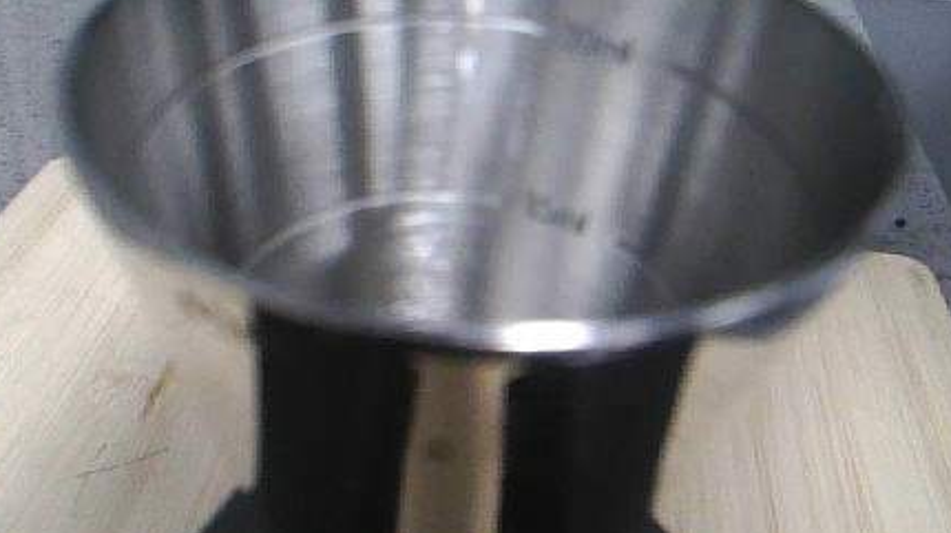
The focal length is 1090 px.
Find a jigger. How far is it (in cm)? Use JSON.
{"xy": [434, 175], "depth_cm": 9.0}
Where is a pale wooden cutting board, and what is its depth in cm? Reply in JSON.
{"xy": [5, 474], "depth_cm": 24.4}
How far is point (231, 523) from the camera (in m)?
0.085
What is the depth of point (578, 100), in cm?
8.5
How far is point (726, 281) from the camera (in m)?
0.081
